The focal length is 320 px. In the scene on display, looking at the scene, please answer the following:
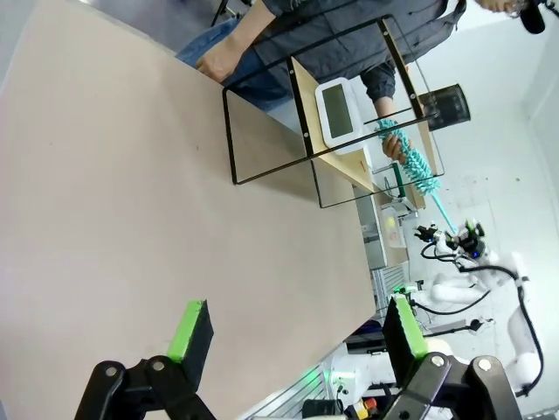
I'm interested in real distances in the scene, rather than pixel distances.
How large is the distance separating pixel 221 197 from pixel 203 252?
0.11m

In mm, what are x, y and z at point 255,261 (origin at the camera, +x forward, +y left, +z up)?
(564, 43, -83)

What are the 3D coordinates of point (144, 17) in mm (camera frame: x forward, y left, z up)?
(1383, 737, 1078)

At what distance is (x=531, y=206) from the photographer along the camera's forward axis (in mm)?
2708

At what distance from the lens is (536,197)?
8.757 feet

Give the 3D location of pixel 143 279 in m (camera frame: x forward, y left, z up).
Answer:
(0.352, 0.163, -0.078)

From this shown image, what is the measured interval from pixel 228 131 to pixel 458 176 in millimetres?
3454

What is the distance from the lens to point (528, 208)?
272.6 cm

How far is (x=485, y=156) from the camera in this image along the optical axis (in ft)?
10.04

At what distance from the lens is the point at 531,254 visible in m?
2.67

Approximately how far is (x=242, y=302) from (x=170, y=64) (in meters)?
0.42

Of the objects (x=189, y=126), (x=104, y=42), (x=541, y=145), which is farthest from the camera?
(x=541, y=145)

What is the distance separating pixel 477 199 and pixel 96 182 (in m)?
3.72

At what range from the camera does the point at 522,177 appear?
109.66 inches

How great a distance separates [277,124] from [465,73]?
2.46 metres

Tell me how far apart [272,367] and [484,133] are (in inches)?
145.47

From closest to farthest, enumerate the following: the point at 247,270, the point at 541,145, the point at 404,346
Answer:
the point at 404,346 → the point at 247,270 → the point at 541,145

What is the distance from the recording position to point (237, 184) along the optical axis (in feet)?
1.85

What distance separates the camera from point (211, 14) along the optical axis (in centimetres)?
196.9

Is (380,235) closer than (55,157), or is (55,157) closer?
(55,157)

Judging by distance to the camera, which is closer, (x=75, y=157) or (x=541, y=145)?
(x=75, y=157)

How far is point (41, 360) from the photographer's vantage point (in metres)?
0.21

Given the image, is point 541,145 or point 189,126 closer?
point 189,126
